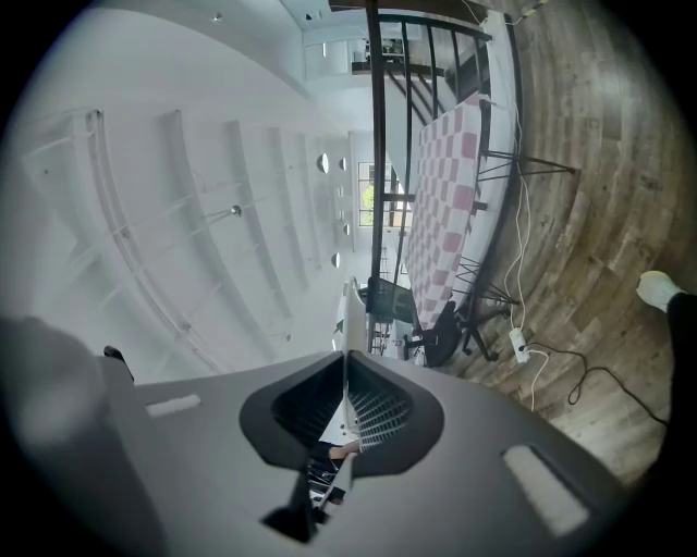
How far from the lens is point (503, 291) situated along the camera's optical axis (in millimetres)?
1060

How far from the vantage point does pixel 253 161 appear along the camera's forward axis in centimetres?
315.8

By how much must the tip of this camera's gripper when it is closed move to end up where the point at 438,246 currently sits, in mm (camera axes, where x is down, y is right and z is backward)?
(-191, 423, -610)

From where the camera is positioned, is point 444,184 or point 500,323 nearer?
point 444,184

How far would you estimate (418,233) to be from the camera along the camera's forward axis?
1.042m

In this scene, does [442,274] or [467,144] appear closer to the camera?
[467,144]

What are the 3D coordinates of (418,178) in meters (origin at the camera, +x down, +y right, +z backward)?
(-0.660, 0.469, -0.983)

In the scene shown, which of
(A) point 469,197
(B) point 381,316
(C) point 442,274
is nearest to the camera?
(A) point 469,197

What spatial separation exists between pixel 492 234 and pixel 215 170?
4.300 metres

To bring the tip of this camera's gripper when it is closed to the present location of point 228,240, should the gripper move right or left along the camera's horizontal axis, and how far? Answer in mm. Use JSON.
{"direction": "left", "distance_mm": 2503}

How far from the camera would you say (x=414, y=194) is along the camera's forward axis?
1.183 m

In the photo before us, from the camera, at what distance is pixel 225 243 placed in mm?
2869

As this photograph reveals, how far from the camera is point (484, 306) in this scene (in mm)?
1208

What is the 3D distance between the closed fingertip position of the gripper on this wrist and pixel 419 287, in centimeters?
99.5

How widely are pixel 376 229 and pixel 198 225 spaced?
2855 mm

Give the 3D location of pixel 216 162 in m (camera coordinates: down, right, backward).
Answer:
(-2.188, -2.577, -2.288)

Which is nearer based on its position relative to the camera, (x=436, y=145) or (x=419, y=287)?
(x=436, y=145)

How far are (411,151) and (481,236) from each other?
3.137 feet

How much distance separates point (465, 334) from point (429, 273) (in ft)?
3.519

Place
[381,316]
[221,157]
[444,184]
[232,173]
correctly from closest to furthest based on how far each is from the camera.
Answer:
[444,184], [381,316], [221,157], [232,173]

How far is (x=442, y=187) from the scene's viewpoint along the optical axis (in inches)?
24.96

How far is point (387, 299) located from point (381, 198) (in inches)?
36.01

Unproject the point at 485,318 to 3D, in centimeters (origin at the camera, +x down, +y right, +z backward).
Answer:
(37.1, 118.1, -118.2)

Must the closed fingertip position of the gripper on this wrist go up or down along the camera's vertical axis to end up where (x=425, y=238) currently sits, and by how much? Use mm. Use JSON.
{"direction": "up", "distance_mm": 272}

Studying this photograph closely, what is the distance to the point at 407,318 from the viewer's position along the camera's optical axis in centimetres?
163.7

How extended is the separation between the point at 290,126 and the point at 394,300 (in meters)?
5.415

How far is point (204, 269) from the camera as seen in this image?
2.370 metres
